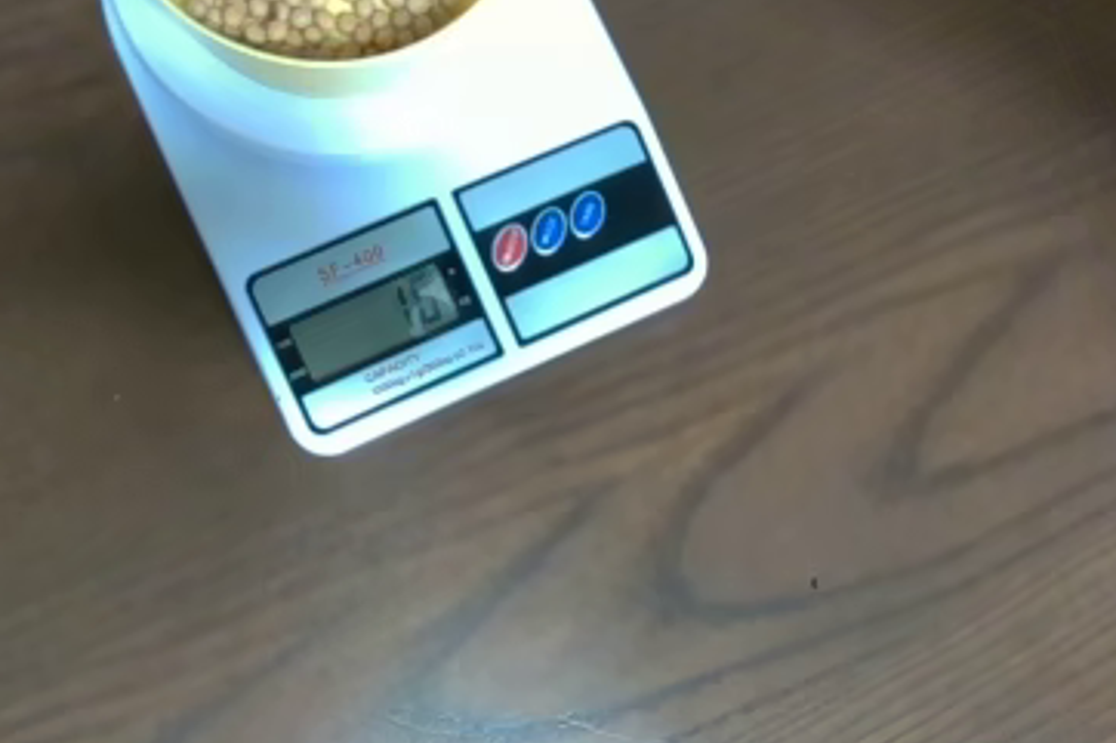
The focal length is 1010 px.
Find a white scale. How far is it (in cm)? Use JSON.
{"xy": [442, 217], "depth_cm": 32.6}
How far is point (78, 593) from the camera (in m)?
0.322
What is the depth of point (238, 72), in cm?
27.9
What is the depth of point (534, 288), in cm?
33.0
